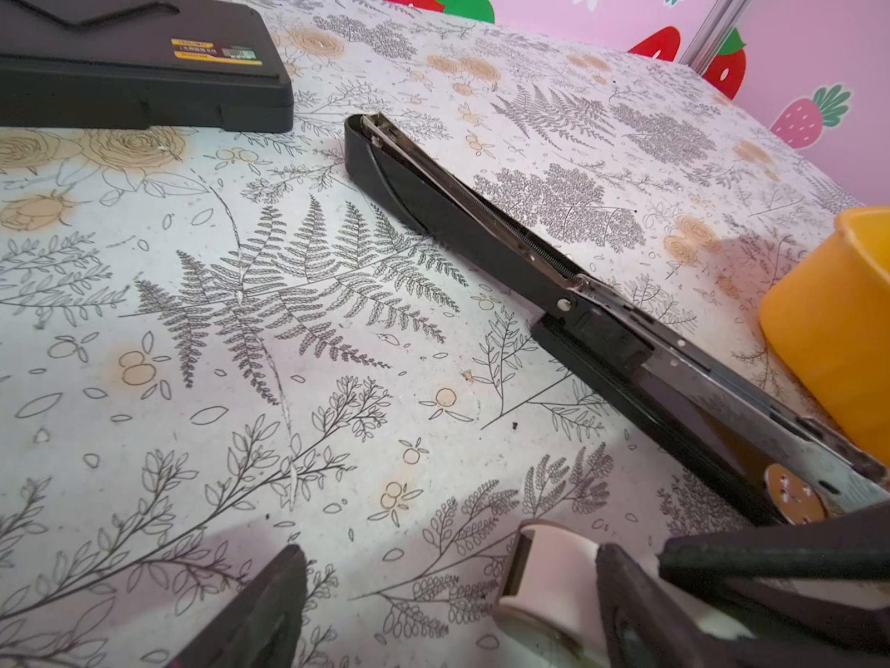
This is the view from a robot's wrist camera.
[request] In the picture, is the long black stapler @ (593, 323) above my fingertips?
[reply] yes
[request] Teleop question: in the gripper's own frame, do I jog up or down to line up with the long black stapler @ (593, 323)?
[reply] up
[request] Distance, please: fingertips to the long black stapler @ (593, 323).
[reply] roughly 114mm
